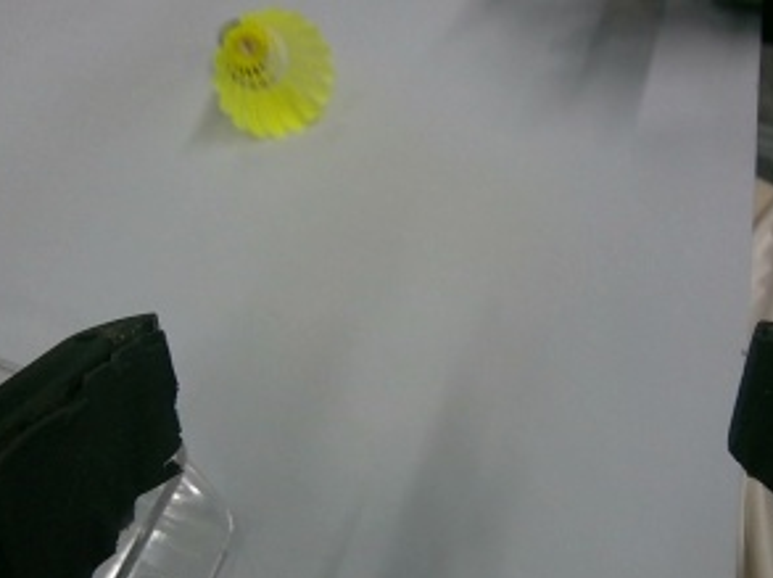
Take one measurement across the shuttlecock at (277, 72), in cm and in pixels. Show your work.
Physical span: about 6.2 cm
Edge pixels: (215, 72), (333, 72)
Apparent span = 333 - 215 = 118 px
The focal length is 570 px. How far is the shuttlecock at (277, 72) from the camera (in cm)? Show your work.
Depth = focal length * physical span / apparent span = 570 * 6.2 / 118 = 29.9 cm
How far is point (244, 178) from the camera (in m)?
0.30
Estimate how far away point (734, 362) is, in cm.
25.5
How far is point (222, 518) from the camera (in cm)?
21.2
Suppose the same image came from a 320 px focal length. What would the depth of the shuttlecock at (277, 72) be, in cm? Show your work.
Depth = focal length * physical span / apparent span = 320 * 6.2 / 118 = 16.8 cm
